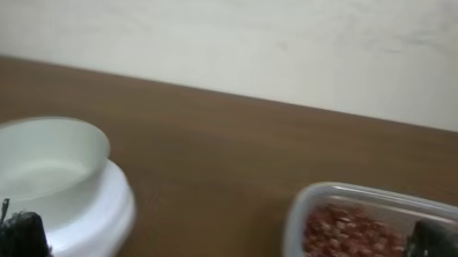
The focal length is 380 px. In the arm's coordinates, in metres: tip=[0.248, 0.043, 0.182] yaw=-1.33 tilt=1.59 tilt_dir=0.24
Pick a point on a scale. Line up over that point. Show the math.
Scale: at (87, 241)
Where the gripper would land: below the picture
Offset right in the picture ≈ -0.112 m
Offset up in the picture ≈ 0.151 m
Picture right, in the arm's axes = (cos(yaw), sin(yaw)) = (cos(-1.33), sin(-1.33)) = (0.238, -0.971)
Picture up, in the arm's axes = (-sin(yaw), cos(yaw)) = (0.971, 0.238)
Move = offset right × picture right + offset up × picture up = -0.112 × (0.238, -0.971) + 0.151 × (0.971, 0.238) = (0.120, 0.145) m
Target = tip + move = (0.248, 0.043) + (0.120, 0.145) = (0.368, 0.188) m
Distance to move = √(0.120² + 0.145²) = 0.188 m
Lined up already (within 0.02 m)? 0.188 ≥ 0.02, so no
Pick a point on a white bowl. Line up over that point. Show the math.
White bowl: at (32, 161)
Where the gripper would land: below the picture
Offset right in the picture ≈ -0.190 m
Offset up in the picture ≈ 0.229 m
Picture right, in the arm's axes = (cos(yaw), sin(yaw)) = (cos(-1.33), sin(-1.33)) = (0.238, -0.971)
Picture up, in the arm's axes = (-sin(yaw), cos(yaw)) = (0.971, 0.238)
Move = offset right × picture right + offset up × picture up = -0.190 × (0.238, -0.971) + 0.229 × (0.971, 0.238) = (0.177, 0.239) m
Target = tip + move = (0.248, 0.043) + (0.177, 0.239) = (0.425, 0.282) m
Distance to move = √(0.177² + 0.239²) = 0.297 m
Lined up already (within 0.02 m)? 0.297 ≥ 0.02, so no
